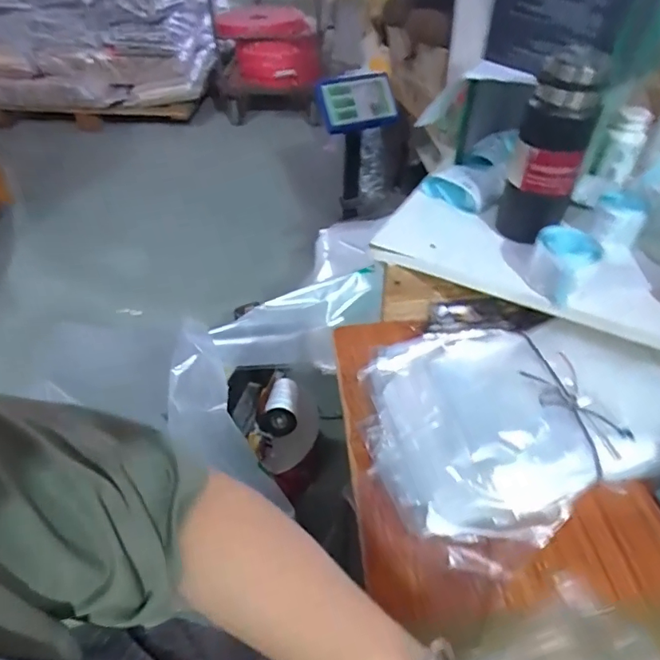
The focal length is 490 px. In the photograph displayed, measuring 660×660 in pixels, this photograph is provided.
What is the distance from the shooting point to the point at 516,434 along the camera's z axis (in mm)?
520

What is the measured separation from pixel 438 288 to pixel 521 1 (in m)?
0.347

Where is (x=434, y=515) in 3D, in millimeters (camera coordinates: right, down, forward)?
(105, 186, 500)

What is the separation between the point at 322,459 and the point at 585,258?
780 mm

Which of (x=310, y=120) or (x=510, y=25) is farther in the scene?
(x=310, y=120)

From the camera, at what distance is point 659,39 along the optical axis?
0.573 m

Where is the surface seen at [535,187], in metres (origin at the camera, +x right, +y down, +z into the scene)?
(0.242, -0.169, 0.586)

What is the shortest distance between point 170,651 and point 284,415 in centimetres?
46.7

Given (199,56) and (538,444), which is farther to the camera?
(199,56)

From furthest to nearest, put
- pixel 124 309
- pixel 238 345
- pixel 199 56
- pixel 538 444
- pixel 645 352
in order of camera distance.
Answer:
1. pixel 199 56
2. pixel 124 309
3. pixel 238 345
4. pixel 645 352
5. pixel 538 444

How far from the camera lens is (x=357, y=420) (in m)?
0.596

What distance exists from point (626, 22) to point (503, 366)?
38.6 centimetres

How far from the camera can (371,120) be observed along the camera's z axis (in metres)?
1.438

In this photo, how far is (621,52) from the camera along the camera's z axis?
54.7 cm

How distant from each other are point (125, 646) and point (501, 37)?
76.5 cm

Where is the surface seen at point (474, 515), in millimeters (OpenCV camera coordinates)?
(143, 184, 493)

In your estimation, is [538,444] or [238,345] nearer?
[538,444]

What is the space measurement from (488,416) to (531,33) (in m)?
0.458

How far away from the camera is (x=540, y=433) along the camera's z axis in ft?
1.700

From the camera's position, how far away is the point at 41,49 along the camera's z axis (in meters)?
2.045

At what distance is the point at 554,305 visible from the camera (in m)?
0.576

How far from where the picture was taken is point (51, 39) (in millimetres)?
2001

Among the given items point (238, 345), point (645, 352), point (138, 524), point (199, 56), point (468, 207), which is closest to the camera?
point (138, 524)
